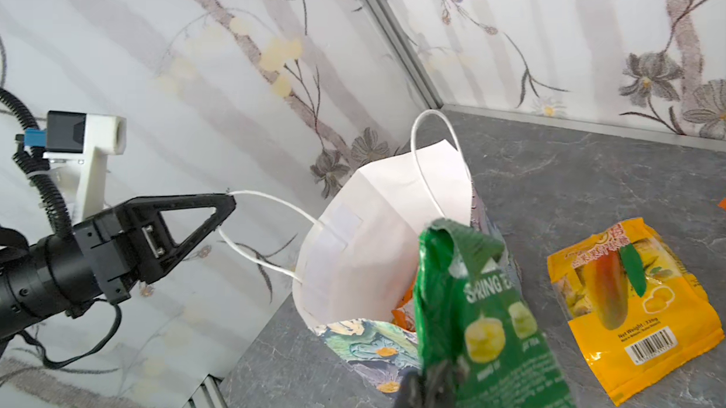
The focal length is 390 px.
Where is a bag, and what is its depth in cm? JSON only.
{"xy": [358, 254], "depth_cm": 46.2}
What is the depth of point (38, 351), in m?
0.594
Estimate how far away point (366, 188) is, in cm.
46.3
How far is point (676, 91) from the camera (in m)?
0.577
